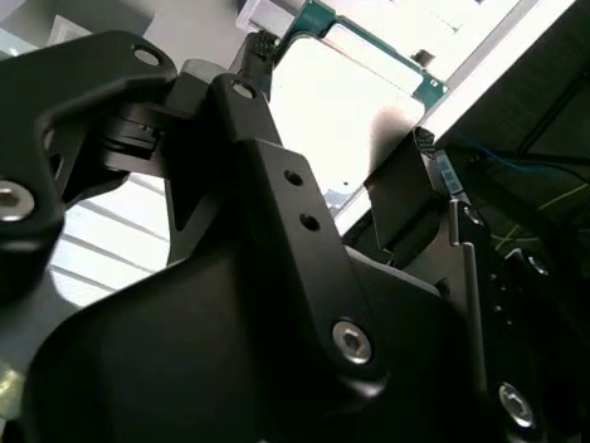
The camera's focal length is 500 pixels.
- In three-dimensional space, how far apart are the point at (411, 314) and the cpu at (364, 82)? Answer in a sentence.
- The 3D distance between the point at (411, 314) and the cpu at (364, 82) comes to 7.9 cm.
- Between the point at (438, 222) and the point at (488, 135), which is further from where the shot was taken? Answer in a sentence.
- Out of the point at (488, 135) and the point at (438, 222), the one further from the camera is the point at (488, 135).
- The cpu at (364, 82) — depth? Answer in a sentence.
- The range from the camera to the cpu at (364, 82) is 14.6 cm.
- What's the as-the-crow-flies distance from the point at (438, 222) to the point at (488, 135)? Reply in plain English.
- Straight-line distance, the point at (438, 222) to the point at (488, 135): 120.5 cm.
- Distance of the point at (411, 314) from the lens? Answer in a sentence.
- The camera sees the point at (411, 314) at a depth of 9.2 cm.
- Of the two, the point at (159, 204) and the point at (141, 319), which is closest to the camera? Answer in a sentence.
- Comparing how far the point at (159, 204) and the point at (141, 319) are from the camera, the nearer is the point at (141, 319).
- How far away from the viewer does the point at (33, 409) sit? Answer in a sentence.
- From where the picture was taken, the point at (33, 409) is about 5.4 cm away.
